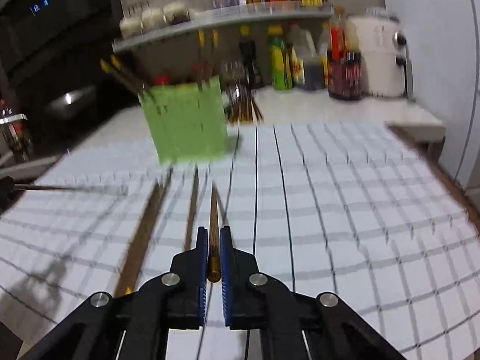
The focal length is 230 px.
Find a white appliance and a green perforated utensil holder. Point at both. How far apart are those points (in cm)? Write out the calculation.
White appliance: at (377, 35), depth ≈ 46.3 cm
Green perforated utensil holder: at (186, 119), depth ≈ 38.3 cm
Difference across the image ≈ 65.0 cm
Depth difference = 46.3 - 38.3 = 8.0 cm
Distance = √(difference across the image² + depth difference²) = √(65.0² + 8.0²) = 65.5 cm
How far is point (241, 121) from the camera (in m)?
0.561
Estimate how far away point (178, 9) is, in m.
0.637
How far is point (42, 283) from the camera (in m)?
0.225
